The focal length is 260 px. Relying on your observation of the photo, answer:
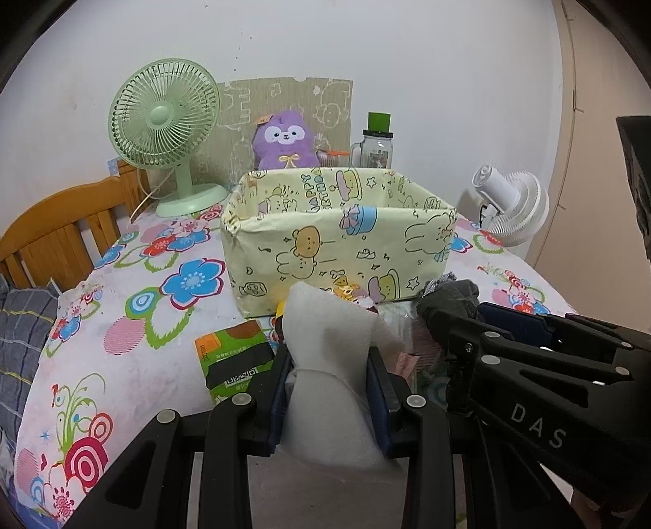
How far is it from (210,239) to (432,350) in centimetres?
33.3

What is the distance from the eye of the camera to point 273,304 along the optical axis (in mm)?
211

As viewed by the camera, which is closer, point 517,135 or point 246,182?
point 246,182

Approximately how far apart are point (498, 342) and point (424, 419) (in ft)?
0.148

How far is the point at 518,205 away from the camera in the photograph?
628 millimetres

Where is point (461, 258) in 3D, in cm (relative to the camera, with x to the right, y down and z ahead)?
(19.2, -1.2, 32.4)

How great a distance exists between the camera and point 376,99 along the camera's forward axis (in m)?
0.595

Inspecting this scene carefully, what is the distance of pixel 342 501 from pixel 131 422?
0.161 metres

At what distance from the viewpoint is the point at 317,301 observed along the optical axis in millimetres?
117

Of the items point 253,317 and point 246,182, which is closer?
point 253,317

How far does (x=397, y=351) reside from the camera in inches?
5.21

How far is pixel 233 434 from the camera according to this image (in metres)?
0.057

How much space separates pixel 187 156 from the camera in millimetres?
399

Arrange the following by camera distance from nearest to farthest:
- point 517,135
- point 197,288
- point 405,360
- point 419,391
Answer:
1. point 405,360
2. point 419,391
3. point 197,288
4. point 517,135

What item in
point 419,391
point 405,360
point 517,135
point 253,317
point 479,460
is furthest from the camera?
point 517,135

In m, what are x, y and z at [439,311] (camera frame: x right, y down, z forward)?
(0.069, 0.027, 0.140)

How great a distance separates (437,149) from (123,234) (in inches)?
34.84

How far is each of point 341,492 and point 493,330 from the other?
0.123 metres

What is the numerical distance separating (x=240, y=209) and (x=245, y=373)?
0.458 feet

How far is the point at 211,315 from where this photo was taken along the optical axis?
0.737 feet

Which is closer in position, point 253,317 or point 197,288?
point 253,317

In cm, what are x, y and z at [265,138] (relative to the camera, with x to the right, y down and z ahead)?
(-13.5, -28.7, 51.6)

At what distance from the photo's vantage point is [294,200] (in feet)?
1.031
